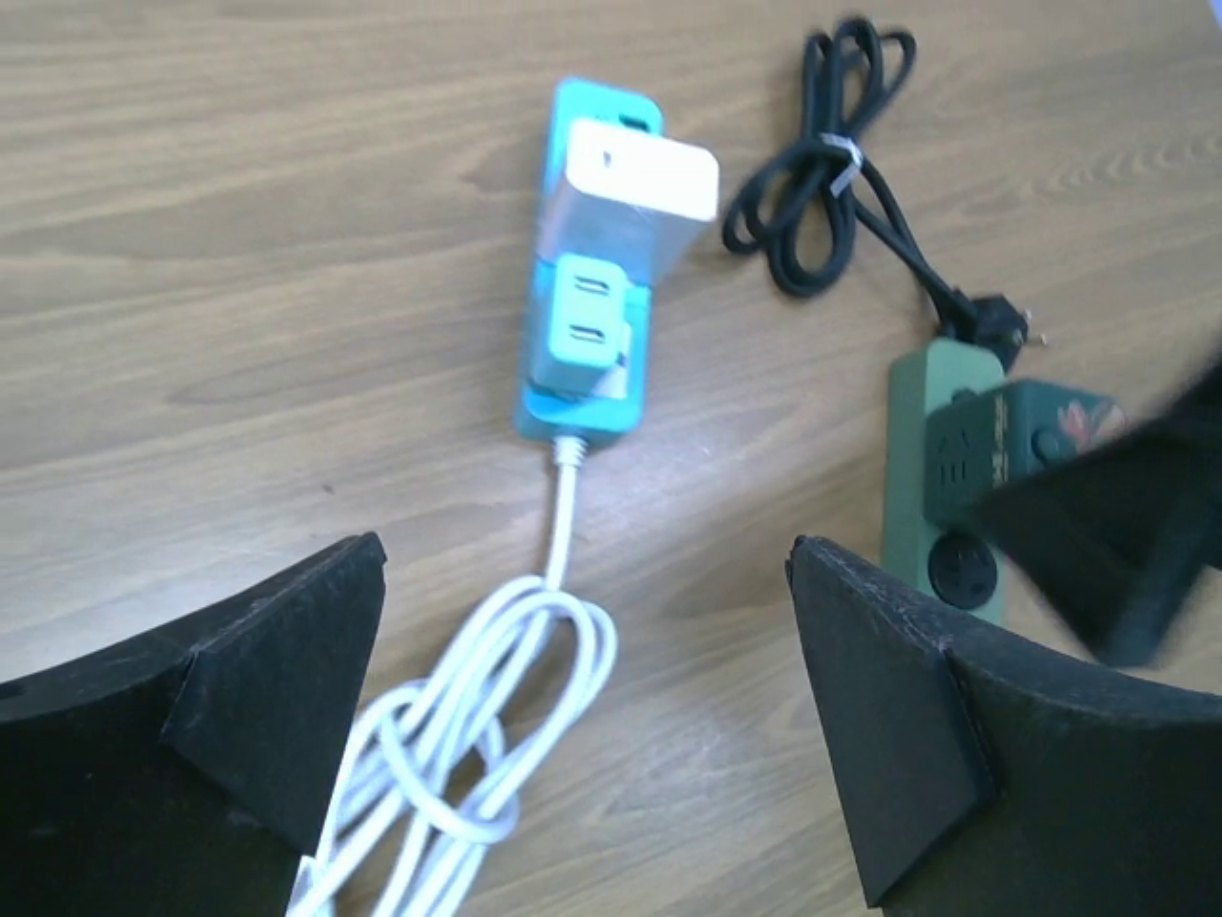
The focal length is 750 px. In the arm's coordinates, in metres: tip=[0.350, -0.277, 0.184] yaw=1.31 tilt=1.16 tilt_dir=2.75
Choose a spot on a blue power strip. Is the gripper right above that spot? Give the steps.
Blue power strip: at (611, 409)
Where the gripper would land: (498, 605)
Offset right in the image: about 0.042 m
Offset up in the image: about 0.078 m
Image right, in the arm's axes = (cos(yaw), sin(yaw)) = (cos(1.31), sin(1.31)) = (0.258, 0.966)
Image up, in the arm's axes = (-sin(yaw), cos(yaw)) = (-0.966, 0.258)
Move = offset right * image right + offset up * image up = 0.042 * (0.258, 0.966) + 0.078 * (-0.966, 0.258) = (-0.065, 0.061) m
New position = tip + move = (0.350, -0.277) + (-0.065, 0.061) = (0.285, -0.216) m
Length of the move = sqrt((-0.065)^2 + 0.061^2) = 0.089 m
Lined up (within 0.02 m)? 0.089 >= 0.02, so no
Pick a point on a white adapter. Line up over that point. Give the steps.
White adapter: at (634, 182)
Where the gripper would land: (498, 605)
Offset right in the image: about 0.035 m
Offset up in the image: about 0.142 m
Image right, in the arm's axes = (cos(yaw), sin(yaw)) = (cos(1.31), sin(1.31)) = (0.258, 0.966)
Image up, in the arm's axes = (-sin(yaw), cos(yaw)) = (-0.966, 0.258)
Move = offset right * image right + offset up * image up = 0.035 * (0.258, 0.966) + 0.142 * (-0.966, 0.258) = (-0.128, 0.070) m
New position = tip + move = (0.350, -0.277) + (-0.128, 0.070) = (0.222, -0.207) m
Length of the move = sqrt((-0.128)^2 + 0.070^2) = 0.146 m
Already lined up (within 0.02 m)? 0.146 >= 0.02, so no
